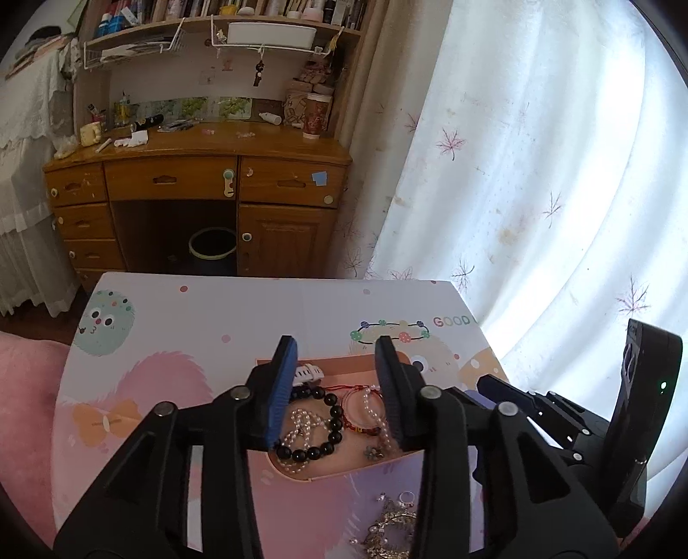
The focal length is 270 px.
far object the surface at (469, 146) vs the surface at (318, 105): The surface at (318, 105)
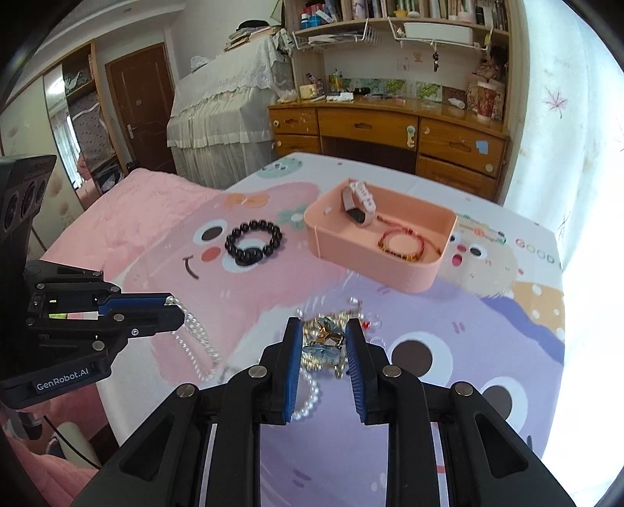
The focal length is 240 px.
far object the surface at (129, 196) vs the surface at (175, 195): The surface at (129, 196)
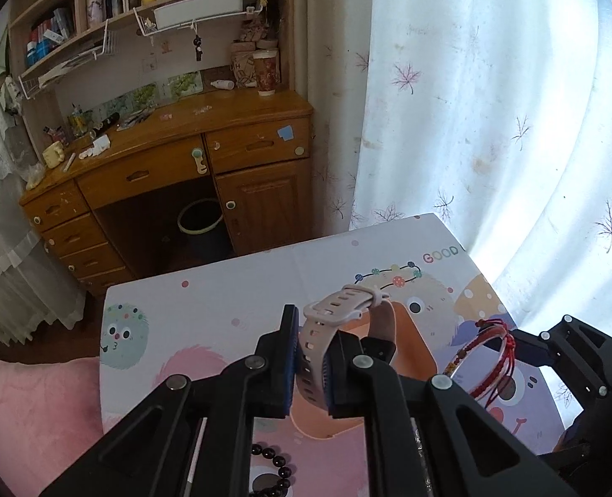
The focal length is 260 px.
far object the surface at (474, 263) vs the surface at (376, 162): The surface at (376, 162)
